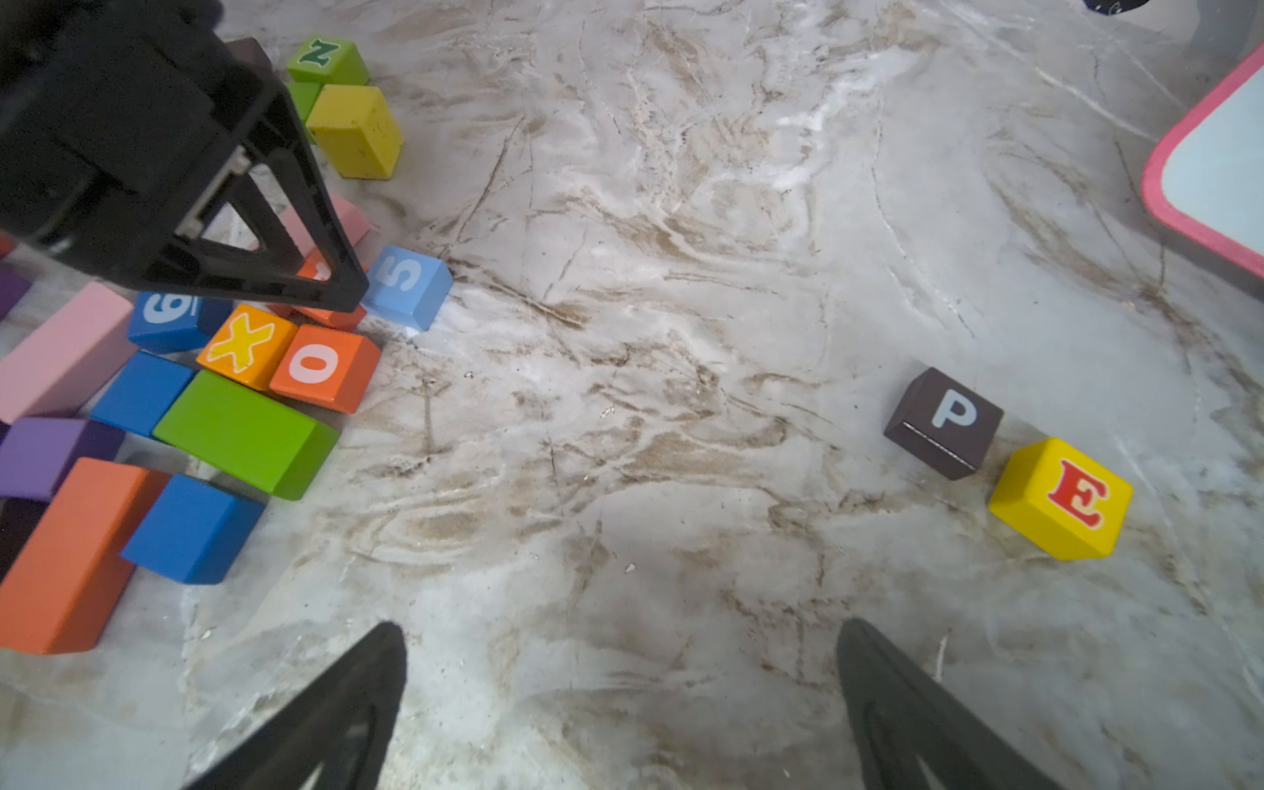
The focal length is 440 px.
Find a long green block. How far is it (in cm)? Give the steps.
Position in the image: (226, 423)
Edges: (176, 400), (318, 469)
Apparent size = sqrt((318 - 176)**2 + (469 - 400)**2) = 158 px
Real size ~ 6.2 cm
Depth = focal length * real size / apparent size = 440 * 6.2 / 158 = 17.3 cm
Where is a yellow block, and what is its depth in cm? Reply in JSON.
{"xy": [1060, 498], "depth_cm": 15.4}
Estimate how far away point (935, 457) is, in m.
0.173
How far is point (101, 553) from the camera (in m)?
0.157
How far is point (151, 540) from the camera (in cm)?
15.8
